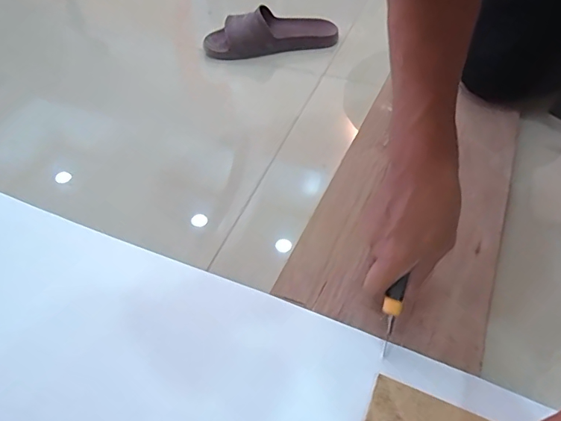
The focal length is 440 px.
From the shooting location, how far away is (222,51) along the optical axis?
0.773 meters

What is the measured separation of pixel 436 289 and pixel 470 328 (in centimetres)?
4.8

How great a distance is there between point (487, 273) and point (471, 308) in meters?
0.051

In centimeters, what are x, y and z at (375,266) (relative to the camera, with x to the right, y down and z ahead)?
(8.9, 5.2, 41.4)

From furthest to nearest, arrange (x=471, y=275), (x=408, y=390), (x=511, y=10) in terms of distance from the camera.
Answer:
(x=511, y=10) > (x=471, y=275) > (x=408, y=390)

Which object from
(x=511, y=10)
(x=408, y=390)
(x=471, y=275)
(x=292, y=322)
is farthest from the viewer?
(x=511, y=10)

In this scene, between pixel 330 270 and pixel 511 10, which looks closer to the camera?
pixel 330 270

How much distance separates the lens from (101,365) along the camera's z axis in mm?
396

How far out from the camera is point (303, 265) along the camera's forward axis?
0.474 metres

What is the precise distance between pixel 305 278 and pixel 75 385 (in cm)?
23.3

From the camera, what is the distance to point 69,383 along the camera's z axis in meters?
0.386

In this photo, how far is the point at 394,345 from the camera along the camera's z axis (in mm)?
412

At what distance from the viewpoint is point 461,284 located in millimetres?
456

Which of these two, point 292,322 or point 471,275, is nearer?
point 292,322

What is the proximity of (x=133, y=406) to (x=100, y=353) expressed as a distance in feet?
0.198

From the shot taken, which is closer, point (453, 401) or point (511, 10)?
point (453, 401)

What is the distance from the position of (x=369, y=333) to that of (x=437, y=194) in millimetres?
145

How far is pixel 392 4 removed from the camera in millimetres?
379

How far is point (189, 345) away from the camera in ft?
1.349

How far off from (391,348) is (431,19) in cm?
28.8

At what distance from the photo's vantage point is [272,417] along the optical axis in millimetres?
375

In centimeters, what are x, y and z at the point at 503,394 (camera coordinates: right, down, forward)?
(19.1, 15.7, 38.1)

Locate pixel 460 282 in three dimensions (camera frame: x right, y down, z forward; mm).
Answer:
(186, 74, 458)
